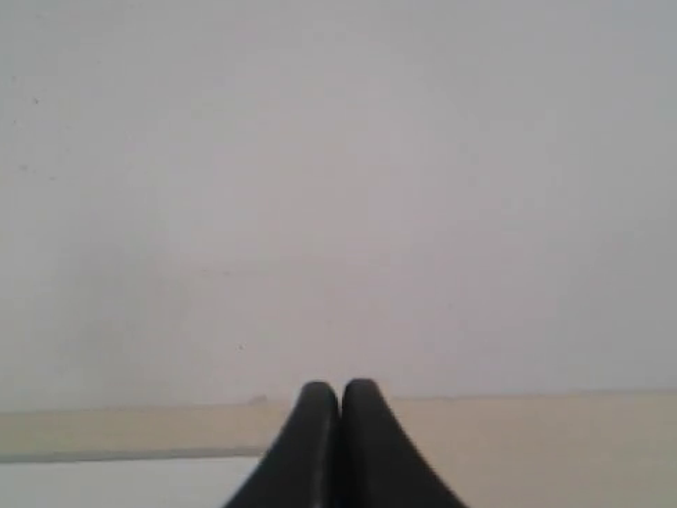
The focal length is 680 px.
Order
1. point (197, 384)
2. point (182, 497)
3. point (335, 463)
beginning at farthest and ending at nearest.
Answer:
point (197, 384)
point (182, 497)
point (335, 463)

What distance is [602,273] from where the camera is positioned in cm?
65.1

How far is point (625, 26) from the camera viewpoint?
58.8 centimetres

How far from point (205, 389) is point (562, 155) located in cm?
44.0

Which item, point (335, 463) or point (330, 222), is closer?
point (335, 463)

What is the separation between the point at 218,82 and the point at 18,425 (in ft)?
1.415

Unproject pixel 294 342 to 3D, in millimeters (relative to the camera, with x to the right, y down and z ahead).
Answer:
(-46, 93, 715)

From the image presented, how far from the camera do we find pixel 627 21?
0.587 metres

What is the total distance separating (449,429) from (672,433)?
192mm

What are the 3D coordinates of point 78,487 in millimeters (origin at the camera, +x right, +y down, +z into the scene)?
(-228, 205, 607)

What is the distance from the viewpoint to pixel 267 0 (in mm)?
613

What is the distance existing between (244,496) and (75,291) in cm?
68.5

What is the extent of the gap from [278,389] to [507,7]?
1.443ft

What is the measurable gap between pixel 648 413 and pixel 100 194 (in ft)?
1.856

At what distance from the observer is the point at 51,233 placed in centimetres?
70.2

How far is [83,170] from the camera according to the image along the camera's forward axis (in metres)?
0.678

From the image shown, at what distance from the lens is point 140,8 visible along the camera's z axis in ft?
2.050

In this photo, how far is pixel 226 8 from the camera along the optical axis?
61.8 cm

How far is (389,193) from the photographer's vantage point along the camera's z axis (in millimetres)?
653

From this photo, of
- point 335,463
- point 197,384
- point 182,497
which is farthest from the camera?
point 197,384

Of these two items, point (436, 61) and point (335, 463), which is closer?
point (335, 463)

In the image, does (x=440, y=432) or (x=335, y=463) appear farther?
(x=440, y=432)

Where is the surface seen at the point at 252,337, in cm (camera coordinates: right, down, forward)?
(-9.0, 8.7, 71.9)
